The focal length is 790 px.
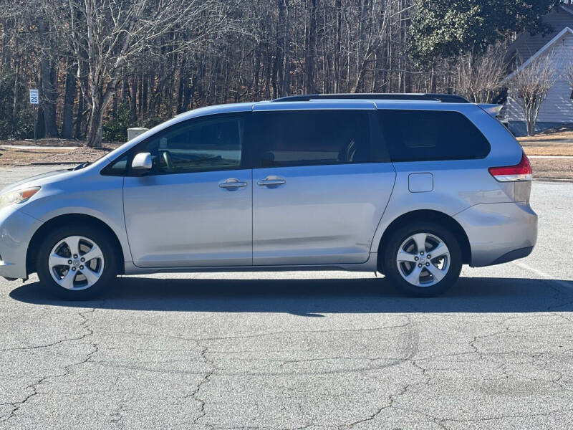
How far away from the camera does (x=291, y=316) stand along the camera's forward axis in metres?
7.01

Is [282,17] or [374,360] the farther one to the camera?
[282,17]

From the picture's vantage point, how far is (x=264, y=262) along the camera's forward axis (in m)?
7.62

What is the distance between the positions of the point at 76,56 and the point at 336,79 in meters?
22.4

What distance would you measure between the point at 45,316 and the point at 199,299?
1487 mm

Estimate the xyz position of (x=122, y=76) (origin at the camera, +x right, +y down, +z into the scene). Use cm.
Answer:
(-765, -645, 3684)

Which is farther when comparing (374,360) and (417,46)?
(417,46)

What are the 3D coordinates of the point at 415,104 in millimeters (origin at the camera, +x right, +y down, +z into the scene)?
(1286, -1107, 7918)

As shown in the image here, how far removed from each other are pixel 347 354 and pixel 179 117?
323 cm

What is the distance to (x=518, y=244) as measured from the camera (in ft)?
25.4

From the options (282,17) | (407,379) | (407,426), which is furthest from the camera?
(282,17)

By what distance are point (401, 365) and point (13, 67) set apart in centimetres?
4972

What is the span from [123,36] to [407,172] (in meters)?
32.3

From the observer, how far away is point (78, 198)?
24.6 feet

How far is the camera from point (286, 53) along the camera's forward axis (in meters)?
52.9

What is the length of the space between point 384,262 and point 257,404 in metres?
3.29

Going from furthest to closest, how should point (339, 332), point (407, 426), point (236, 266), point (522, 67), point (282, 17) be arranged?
point (282, 17), point (522, 67), point (236, 266), point (339, 332), point (407, 426)

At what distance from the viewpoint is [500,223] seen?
303 inches

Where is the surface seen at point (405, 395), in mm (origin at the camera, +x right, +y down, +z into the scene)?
(736, 1112, 4887)

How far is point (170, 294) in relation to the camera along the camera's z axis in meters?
8.02

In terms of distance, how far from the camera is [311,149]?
25.2 ft

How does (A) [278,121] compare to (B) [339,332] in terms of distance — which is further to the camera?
(A) [278,121]

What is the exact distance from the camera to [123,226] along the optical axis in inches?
296
